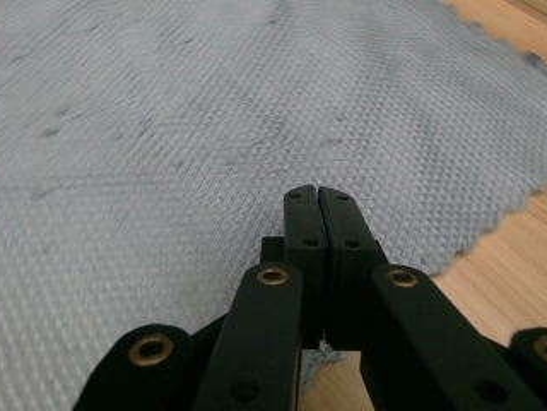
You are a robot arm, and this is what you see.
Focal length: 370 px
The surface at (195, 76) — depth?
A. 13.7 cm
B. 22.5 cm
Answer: A.
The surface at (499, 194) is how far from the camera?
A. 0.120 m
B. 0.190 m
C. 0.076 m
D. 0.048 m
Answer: A.
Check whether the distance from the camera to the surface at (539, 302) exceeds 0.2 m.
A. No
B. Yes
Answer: A.
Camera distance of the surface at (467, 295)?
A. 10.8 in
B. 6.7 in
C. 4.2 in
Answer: C.
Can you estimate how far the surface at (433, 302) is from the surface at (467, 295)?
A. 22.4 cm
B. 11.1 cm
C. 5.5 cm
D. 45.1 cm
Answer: C.
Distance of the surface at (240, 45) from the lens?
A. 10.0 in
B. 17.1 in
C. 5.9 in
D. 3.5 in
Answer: C.
